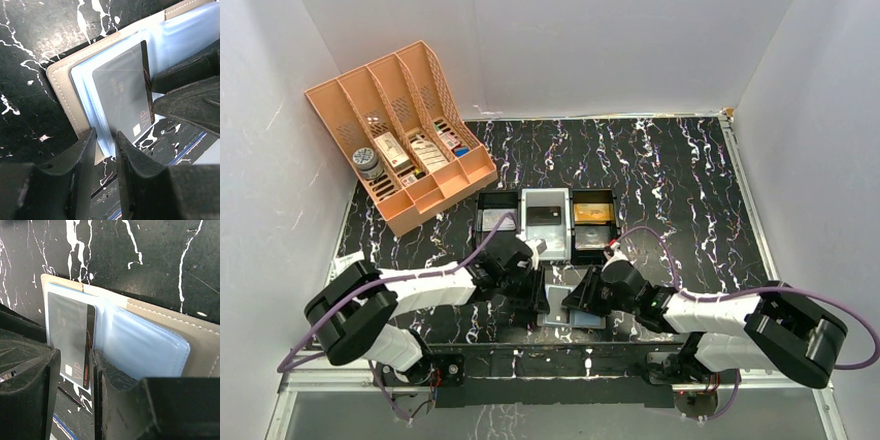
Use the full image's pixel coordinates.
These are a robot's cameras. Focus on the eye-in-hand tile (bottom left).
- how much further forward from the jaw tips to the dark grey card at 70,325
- 2.3 cm
